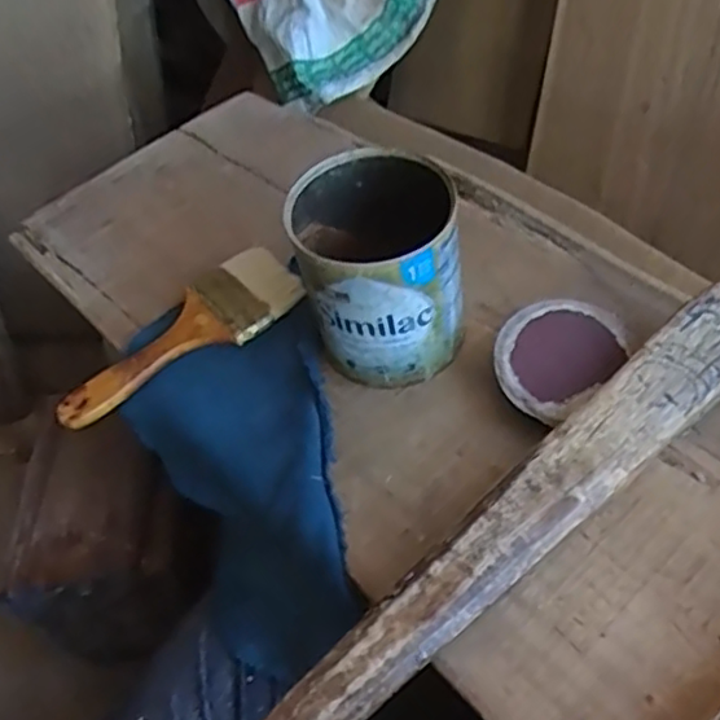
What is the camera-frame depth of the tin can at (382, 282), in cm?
47.2
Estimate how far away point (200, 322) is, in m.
0.508
